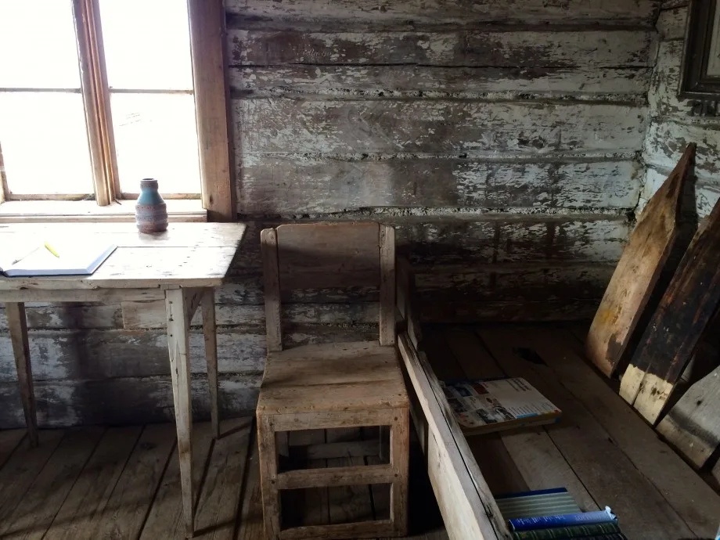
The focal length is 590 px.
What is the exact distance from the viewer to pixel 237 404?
103 inches

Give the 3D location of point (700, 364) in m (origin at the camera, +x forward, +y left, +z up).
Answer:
(1.83, -1.06, -0.29)

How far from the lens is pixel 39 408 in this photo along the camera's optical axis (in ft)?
8.39

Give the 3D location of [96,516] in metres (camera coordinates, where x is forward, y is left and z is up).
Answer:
(2.08, 0.93, -0.87)

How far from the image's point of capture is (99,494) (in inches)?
86.5

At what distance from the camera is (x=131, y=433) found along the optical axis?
256cm

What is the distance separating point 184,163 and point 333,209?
0.64m

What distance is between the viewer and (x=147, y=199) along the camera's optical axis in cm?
201

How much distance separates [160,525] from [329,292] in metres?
1.05

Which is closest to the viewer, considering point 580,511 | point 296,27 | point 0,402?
point 580,511

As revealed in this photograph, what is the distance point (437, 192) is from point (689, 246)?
2.91 feet

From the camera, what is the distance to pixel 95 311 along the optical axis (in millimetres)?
2412

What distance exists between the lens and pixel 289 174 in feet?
7.38

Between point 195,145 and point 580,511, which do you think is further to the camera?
point 195,145

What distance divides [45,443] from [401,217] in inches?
69.7

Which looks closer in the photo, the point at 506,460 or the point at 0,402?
the point at 506,460

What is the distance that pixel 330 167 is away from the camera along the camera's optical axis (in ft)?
7.37

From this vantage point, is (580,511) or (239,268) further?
(239,268)

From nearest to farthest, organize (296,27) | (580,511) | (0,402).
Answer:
(580,511) → (296,27) → (0,402)

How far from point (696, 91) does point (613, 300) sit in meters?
0.75

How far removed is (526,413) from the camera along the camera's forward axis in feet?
5.86

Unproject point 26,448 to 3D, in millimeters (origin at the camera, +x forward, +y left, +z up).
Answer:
(2451, 1389, -741)

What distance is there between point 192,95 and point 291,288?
0.86m
